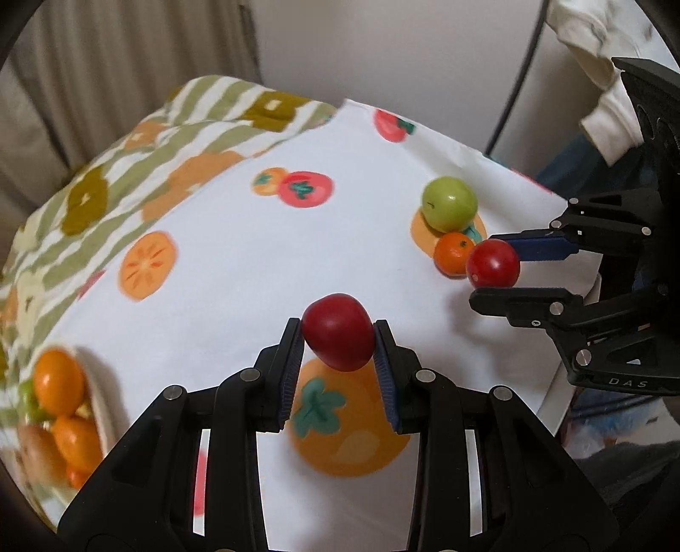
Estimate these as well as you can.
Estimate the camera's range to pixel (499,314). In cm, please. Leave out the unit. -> 11.2
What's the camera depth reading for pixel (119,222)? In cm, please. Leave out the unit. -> 47.6
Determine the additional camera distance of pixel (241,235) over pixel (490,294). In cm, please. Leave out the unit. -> 12.6
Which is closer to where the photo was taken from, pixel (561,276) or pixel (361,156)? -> pixel (561,276)
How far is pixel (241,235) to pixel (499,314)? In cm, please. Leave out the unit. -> 22.1
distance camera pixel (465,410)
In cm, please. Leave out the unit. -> 6.2
